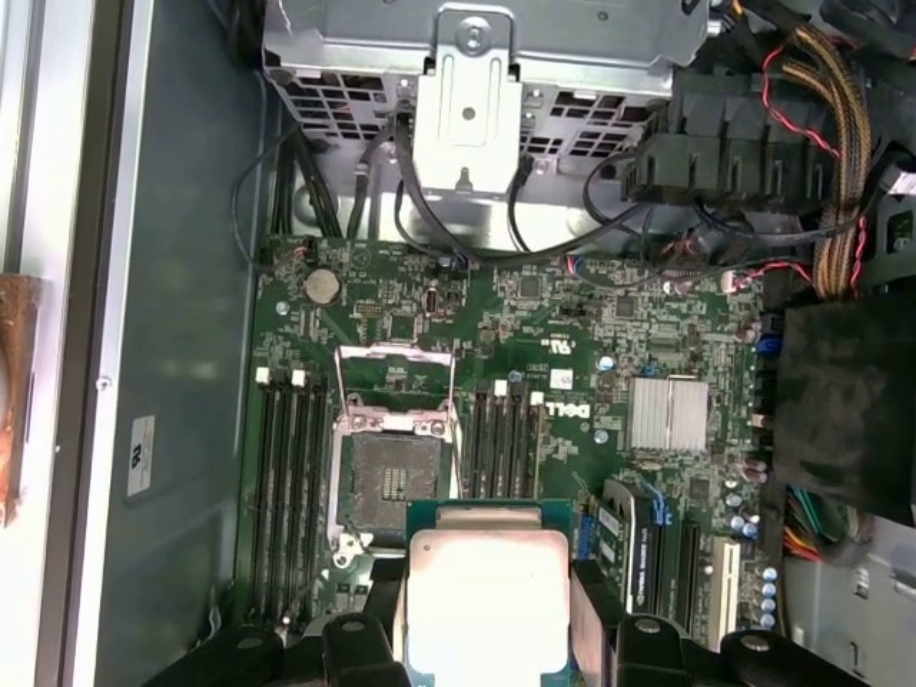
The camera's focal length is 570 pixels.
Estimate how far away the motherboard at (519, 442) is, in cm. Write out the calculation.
Physical span ≈ 30.3 cm
Opposite edges: (247, 429), (754, 454)
Span in pixels = √((754 - 247)² + (454 - 429)²) = 508 px
Depth = focal length × physical span / span in pixels = 570 × 30.3 / 508 = 34.0 cm
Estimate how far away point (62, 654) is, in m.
0.183
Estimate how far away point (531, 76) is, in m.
0.263
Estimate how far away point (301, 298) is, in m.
0.338
